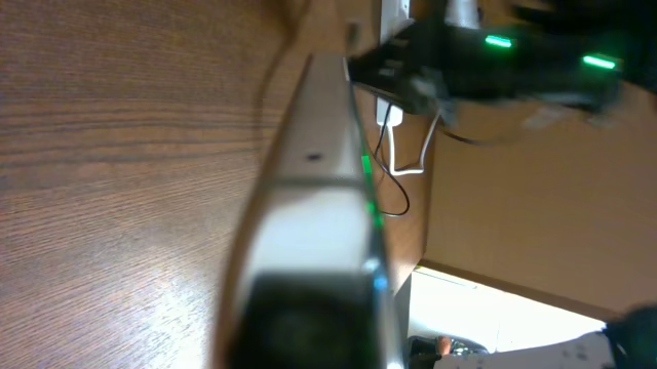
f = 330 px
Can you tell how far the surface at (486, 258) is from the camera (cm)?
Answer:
Roughly 87.0 cm.
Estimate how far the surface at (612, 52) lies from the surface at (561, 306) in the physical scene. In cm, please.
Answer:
I get 78.5 cm.
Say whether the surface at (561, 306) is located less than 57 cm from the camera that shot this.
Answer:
no
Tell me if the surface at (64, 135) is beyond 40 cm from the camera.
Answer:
no
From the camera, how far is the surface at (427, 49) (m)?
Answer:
That's 0.251 m.
